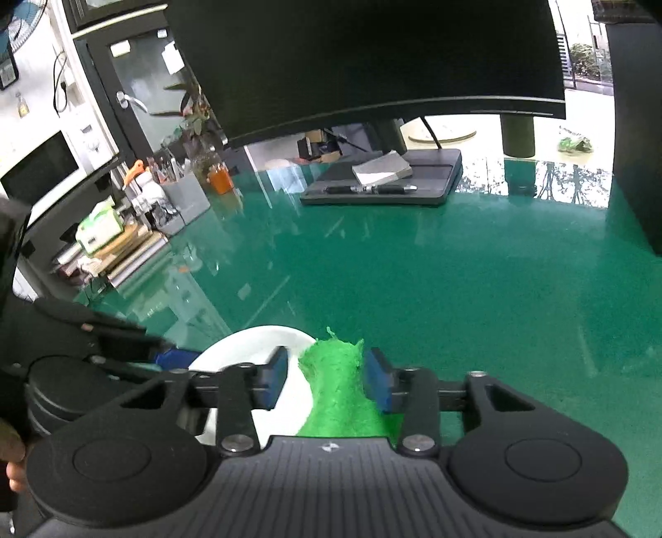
<question>Please tell me the depth of the spot at pixel (461, 97) as seen from the camera. No need to be exact.</question>
<answer>28 cm</answer>
<question>How far is the spot at pixel (314, 78) from me, looking through this camera? No need to be exact.</question>
<answer>36 cm</answer>
<question>how far away is the spot at pixel (161, 218) from the camera in this shot
No need to be exact.</question>
<answer>62 cm</answer>
<question>Checking: how far is the spot at pixel (213, 211) from my camera right now? No need to be exact.</question>
<answer>61 cm</answer>
